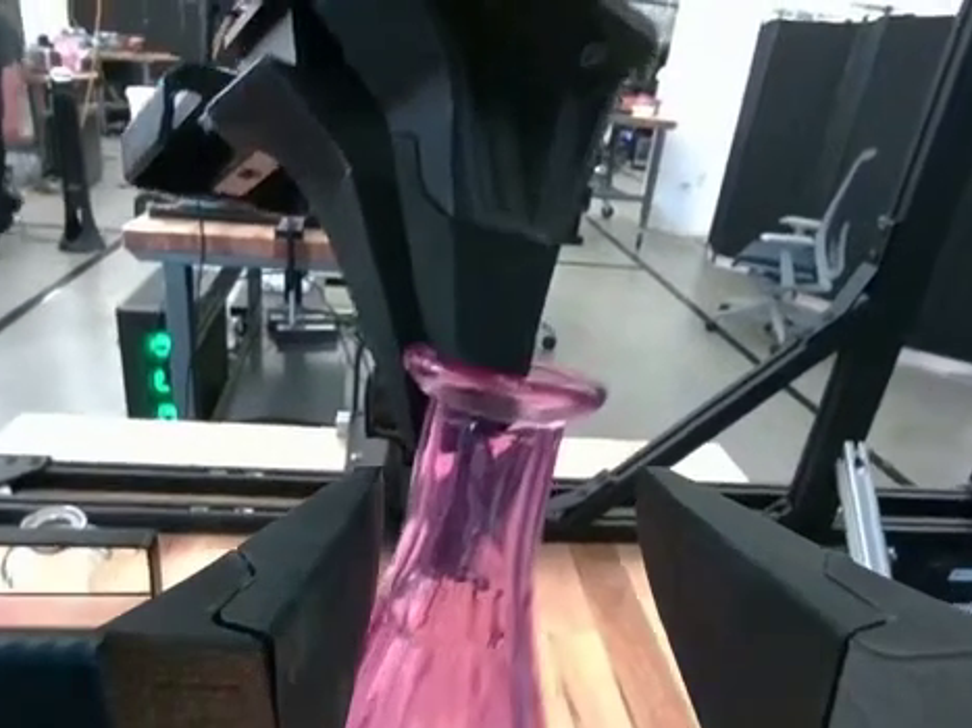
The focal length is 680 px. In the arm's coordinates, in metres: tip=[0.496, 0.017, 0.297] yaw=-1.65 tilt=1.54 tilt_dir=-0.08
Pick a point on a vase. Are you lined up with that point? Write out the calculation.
Vase: pixel (446, 693)
Where the gripper would land if lowered straight down: (520, 497)
Gap right in the picture ≈ -0.010 m
Gap up in the picture ≈ -0.014 m
Picture right, in the arm's axes = (cos(yaw), sin(yaw)) = (cos(-1.65), sin(-1.65)) = (-0.079, -0.997)
Picture up, in the arm's axes = (-sin(yaw), cos(yaw)) = (0.997, -0.079)
Move = gap right × picture right + gap up × picture up = -0.010 × (-0.079, -0.997) + (-0.014) × (0.997, -0.079) = (-0.013, 0.011) m
Target = tip + move = (0.496, 0.017) + (-0.013, 0.011) = (0.483, 0.028) m
Length of the move = √((-0.013)² + 0.011²) = 0.017 m
Lined up (within 0.02 m)? 0.017 < 0.02, so yes
